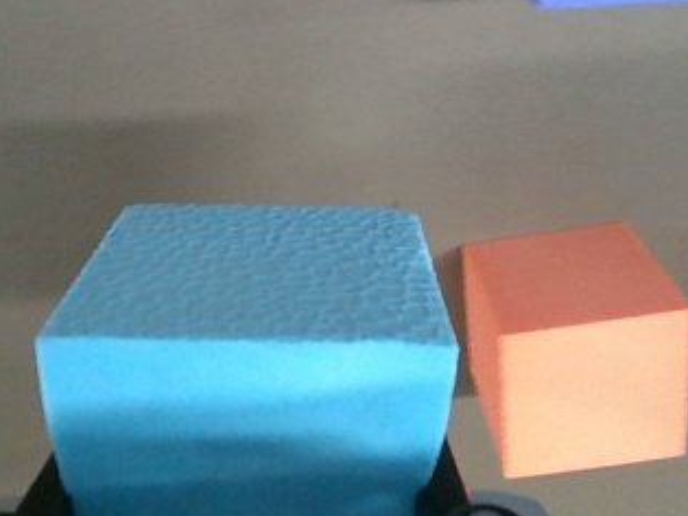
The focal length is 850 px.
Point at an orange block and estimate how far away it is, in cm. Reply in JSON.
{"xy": [577, 344], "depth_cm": 26.8}
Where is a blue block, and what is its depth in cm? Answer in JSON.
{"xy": [245, 416], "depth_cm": 12.3}
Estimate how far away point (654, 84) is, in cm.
29.6
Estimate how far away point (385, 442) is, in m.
0.12
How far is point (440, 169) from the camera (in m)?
0.30
